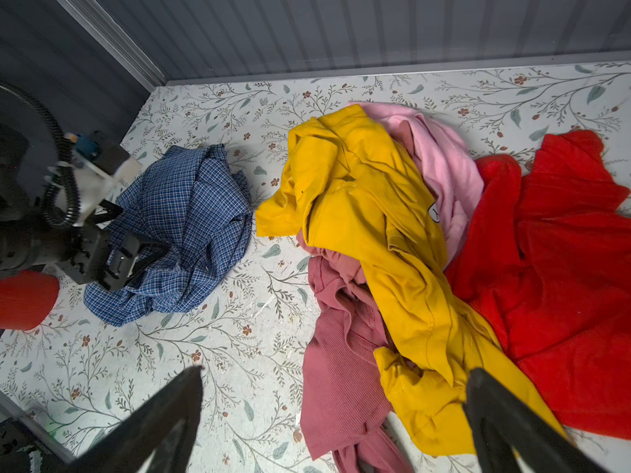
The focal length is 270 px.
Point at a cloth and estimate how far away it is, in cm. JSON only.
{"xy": [184, 204], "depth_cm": 40.6}
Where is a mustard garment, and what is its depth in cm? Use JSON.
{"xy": [352, 196], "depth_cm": 30.7}
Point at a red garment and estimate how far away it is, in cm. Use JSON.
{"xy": [599, 296], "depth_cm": 22.7}
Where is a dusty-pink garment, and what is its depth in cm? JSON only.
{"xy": [441, 158], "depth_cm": 32.4}
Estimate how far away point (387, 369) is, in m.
0.266
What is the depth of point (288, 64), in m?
0.603
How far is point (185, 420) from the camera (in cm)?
8.0
